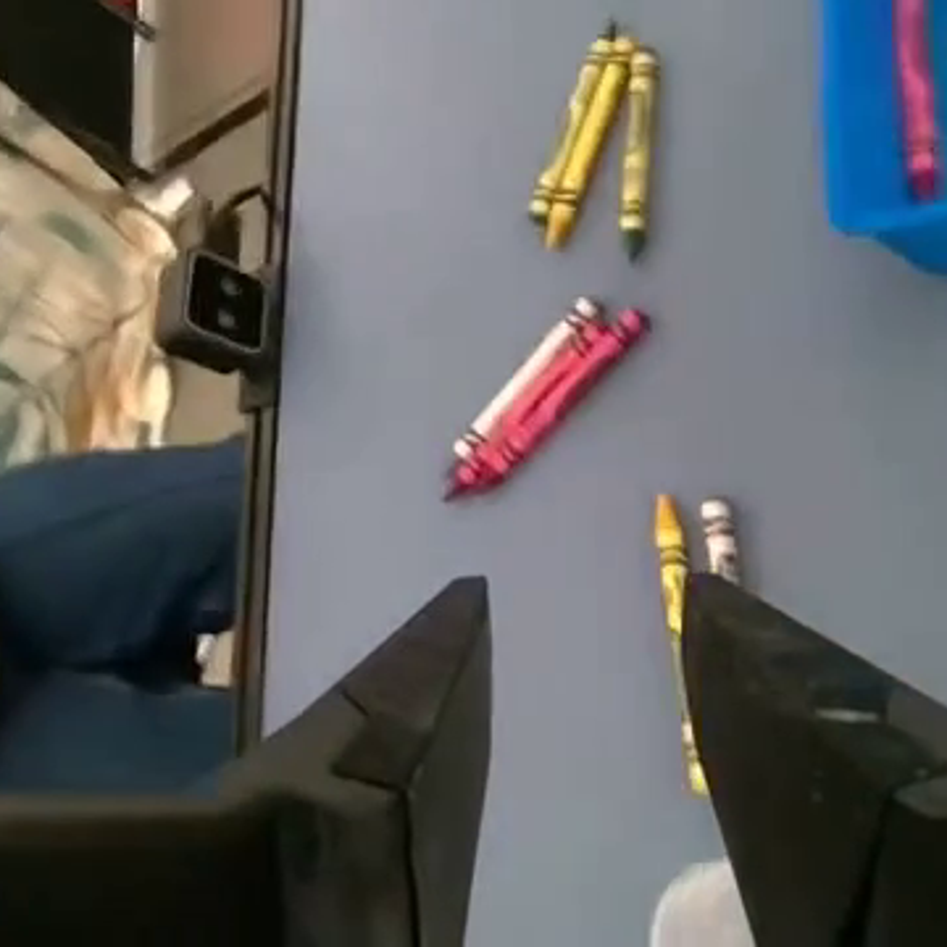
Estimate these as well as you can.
<question>From the jaws, how far left or right is the yellow crayon seen at (603, 106)?</question>
<answer>right: 27 millimetres</answer>
<question>how much further does the gripper need to advance to be level with the yellow crayon seen at (603, 106)</question>
<answer>269 millimetres</answer>
